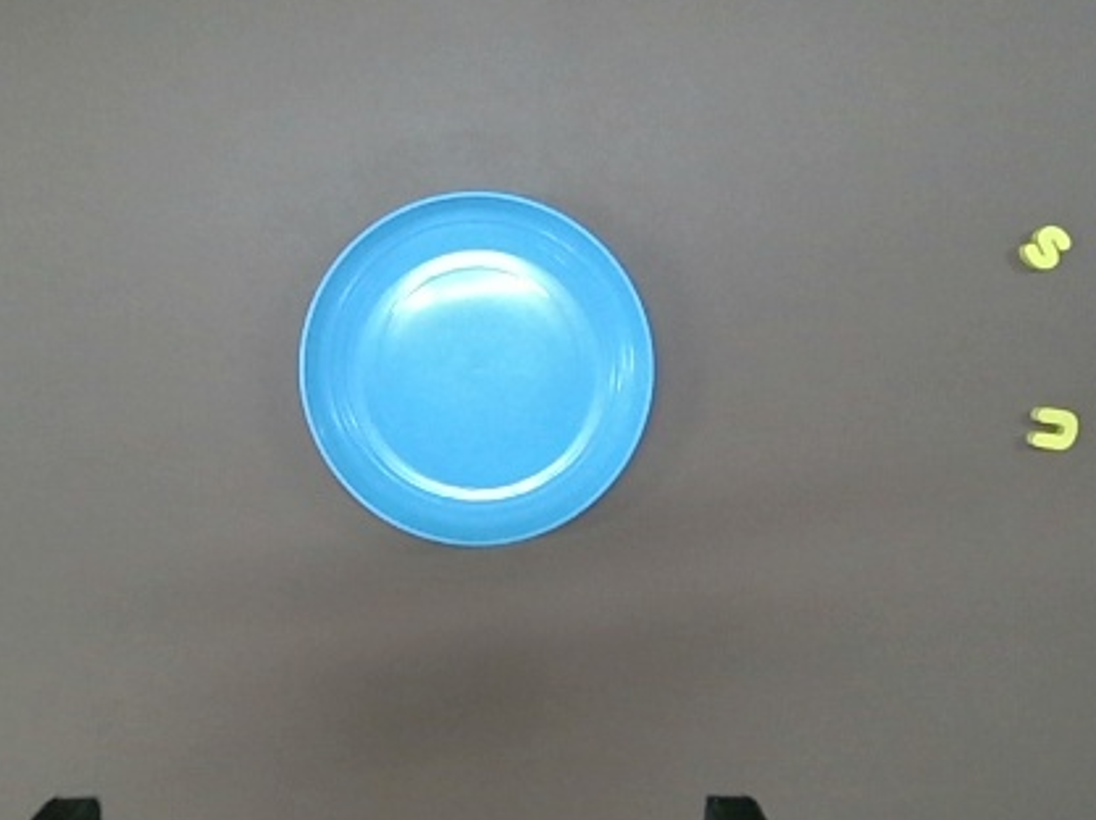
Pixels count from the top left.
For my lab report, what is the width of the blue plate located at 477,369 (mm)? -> 200 millimetres
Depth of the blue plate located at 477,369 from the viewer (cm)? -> 58.5 centimetres
